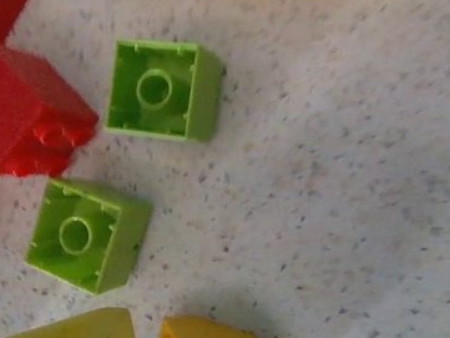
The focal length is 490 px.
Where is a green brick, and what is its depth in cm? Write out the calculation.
Pixel: (89, 236)
Edge pixels: (38, 219), (137, 252)
Apparent size = sqrt((137 - 38)^2 + (252 - 219)^2) = 104 px
Actual size ≈ 3.6 cm
Depth = focal length * actual size / apparent size = 490 * 3.6 / 104 = 17.0 cm
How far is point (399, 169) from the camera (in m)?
0.164
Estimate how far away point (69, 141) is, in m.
0.184
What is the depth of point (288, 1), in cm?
17.7
